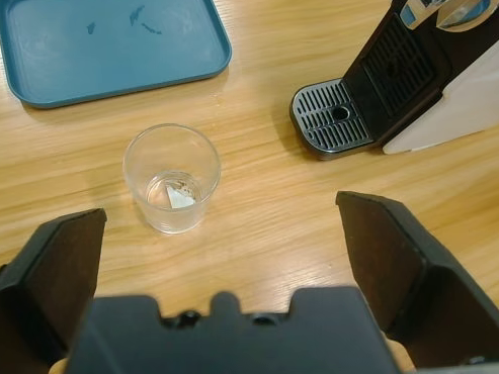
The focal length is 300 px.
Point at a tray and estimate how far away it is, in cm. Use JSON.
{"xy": [93, 34], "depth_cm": 33.6}
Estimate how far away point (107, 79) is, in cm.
32.4
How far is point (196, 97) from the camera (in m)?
0.336
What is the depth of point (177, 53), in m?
0.344
